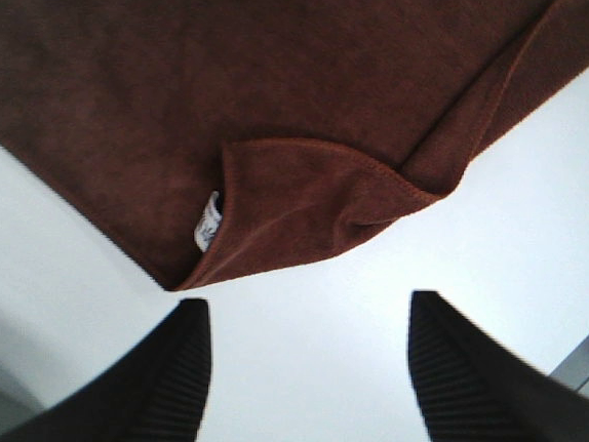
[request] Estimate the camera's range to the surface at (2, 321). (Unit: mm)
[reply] 294 mm
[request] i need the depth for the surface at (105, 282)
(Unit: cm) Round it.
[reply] 29 cm
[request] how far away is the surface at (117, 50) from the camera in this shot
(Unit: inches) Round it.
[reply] 10 in
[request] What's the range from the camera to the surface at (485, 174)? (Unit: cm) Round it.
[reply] 28 cm
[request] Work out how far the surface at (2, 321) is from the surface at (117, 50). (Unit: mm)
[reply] 165 mm
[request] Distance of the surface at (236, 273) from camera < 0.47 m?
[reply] yep
